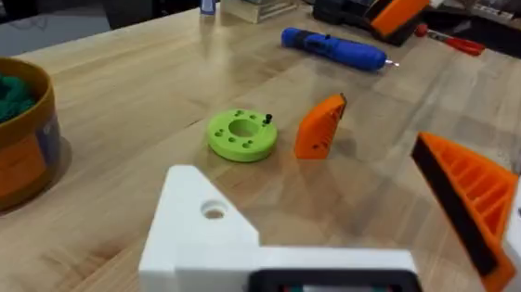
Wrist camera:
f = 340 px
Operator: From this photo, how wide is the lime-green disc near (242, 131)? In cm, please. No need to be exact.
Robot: 9cm.
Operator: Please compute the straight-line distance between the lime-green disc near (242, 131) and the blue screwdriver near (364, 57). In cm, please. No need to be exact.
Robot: 31cm.
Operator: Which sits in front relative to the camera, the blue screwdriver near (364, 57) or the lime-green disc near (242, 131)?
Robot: The lime-green disc.
